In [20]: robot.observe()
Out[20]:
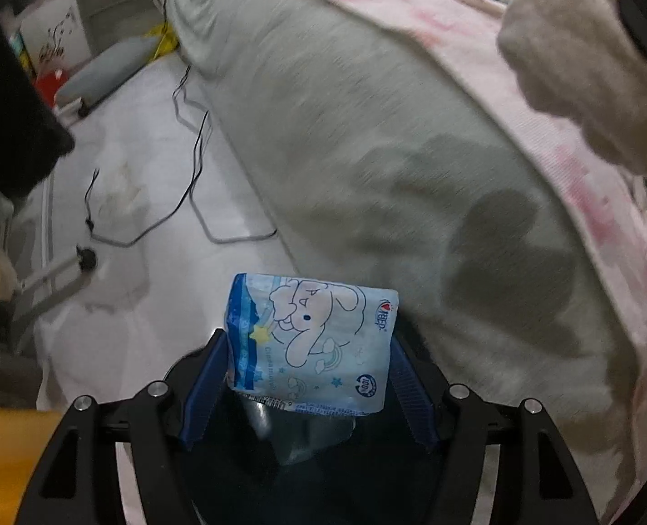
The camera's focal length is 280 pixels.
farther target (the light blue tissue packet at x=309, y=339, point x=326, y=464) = Point x=326, y=464
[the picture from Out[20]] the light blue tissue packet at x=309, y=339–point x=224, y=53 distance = 508mm
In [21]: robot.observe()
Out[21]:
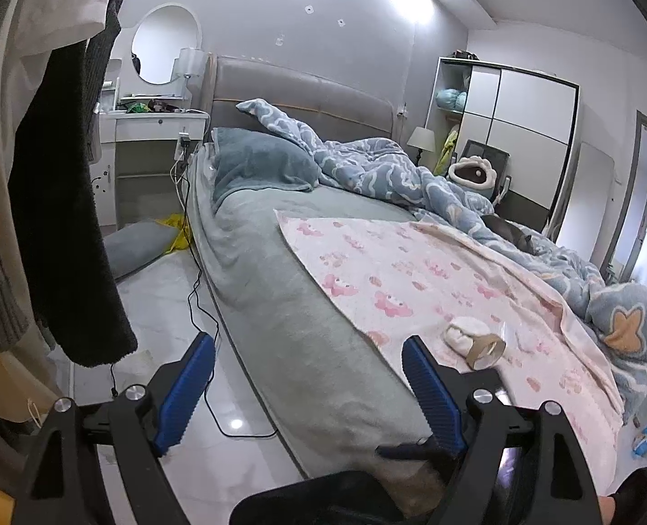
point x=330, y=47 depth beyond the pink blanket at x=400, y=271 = 1082mm
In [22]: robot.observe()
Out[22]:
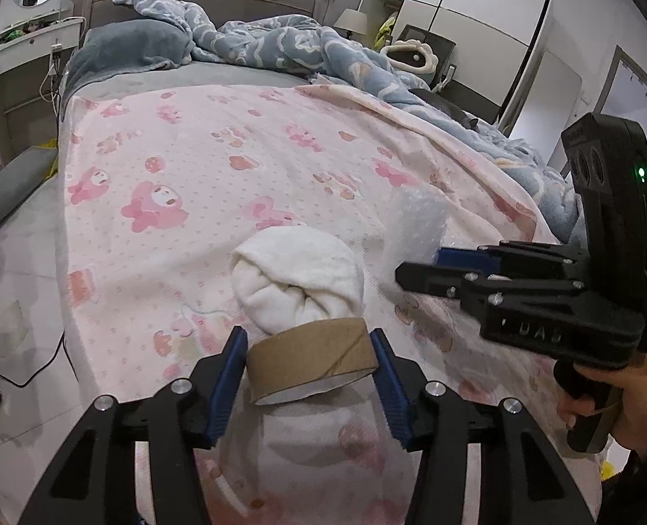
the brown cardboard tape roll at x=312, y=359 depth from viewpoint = 91mm
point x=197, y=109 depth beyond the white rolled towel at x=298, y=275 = 195mm
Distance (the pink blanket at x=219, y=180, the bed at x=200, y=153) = 57mm
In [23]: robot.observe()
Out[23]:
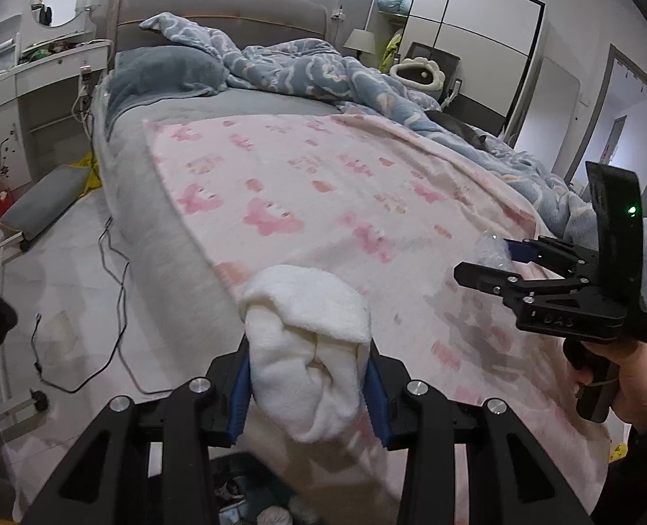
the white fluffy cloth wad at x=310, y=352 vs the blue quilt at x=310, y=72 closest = The white fluffy cloth wad
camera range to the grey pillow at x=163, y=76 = 604mm
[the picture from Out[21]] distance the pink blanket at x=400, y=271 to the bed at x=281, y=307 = 238mm
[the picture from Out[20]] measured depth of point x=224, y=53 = 370mm
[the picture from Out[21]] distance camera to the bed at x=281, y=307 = 500mm
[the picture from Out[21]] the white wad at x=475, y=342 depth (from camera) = 321mm
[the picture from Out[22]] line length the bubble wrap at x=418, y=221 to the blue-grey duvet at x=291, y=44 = 778mm
